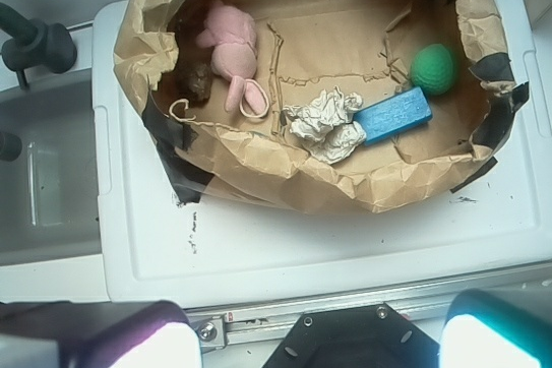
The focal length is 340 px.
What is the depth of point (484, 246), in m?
0.28
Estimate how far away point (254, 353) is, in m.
0.28
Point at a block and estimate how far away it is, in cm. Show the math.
Pixel: (405, 111)
Edge pixels: (364, 129), (426, 101)
Size in pixels = sqrt((426 - 364)^2 + (129 - 101)^2) = 68 px
True size: about 5.6 cm
Distance = focal length * true size / size in pixels = 340 * 5.6 / 68 = 28.0 cm
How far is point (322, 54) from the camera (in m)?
0.30
